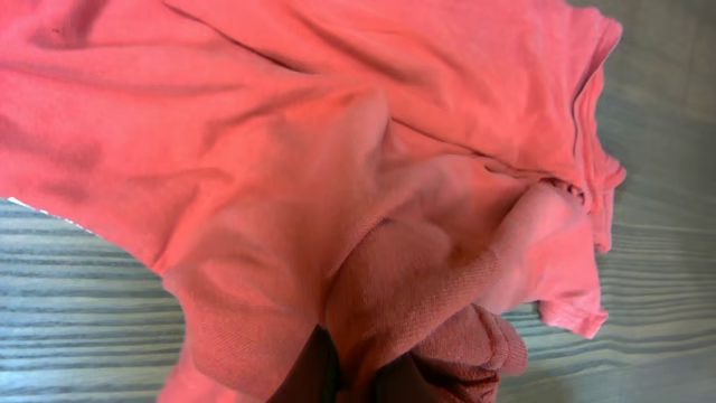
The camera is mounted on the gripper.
[request] Depth of point <473, 203> from the viewer (centimeters)?
[reply] 26.2 cm
[request] Tell me how far into the scene point <122, 250> sits, measured from the camera. In centimeters, please.
[reply] 19.0 cm
[request] how far point <186, 282> from point <282, 274>
In centimeters, please.
[reply] 4.9 cm
[request] Of point <510, 169> and point <282, 274>, which is a longer way from the camera?
[reply] Point <510, 169>
[request] Point <186, 282> and point <383, 177>: which of them is farther from the lens?
[reply] Point <383, 177>
[request] What's the camera depth reading for point <295, 376> (centimeters)?
[reply] 6.3 cm
